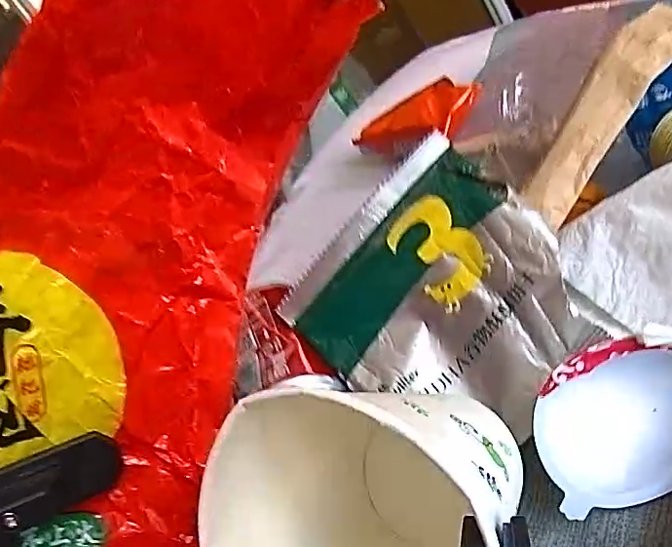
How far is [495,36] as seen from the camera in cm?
50.9

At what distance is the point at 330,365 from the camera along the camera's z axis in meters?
0.260

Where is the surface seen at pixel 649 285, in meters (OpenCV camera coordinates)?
(0.111, 0.001, 0.194)

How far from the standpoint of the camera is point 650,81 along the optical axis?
0.205 meters

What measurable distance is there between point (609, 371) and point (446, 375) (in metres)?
0.068

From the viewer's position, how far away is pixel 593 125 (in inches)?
8.31

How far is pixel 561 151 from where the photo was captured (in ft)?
0.714

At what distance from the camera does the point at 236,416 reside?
0.423 ft

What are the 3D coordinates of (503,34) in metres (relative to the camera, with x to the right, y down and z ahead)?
(0.138, -0.223, 0.505)

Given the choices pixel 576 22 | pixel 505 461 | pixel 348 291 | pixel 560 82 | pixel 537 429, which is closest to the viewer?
pixel 505 461

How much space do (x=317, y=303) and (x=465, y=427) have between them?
14.7cm

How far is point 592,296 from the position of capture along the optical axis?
20.8cm

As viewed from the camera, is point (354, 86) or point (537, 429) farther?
point (354, 86)

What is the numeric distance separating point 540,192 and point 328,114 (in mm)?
891

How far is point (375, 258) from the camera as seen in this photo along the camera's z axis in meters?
0.254

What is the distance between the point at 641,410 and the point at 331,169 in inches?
14.23

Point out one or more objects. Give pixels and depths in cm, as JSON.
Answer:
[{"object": "white plastic lid", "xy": [639, 430], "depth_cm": 17.9}, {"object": "white paper cup", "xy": [324, 507], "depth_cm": 14.8}, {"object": "green snack bag", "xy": [425, 256], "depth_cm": 24.1}]
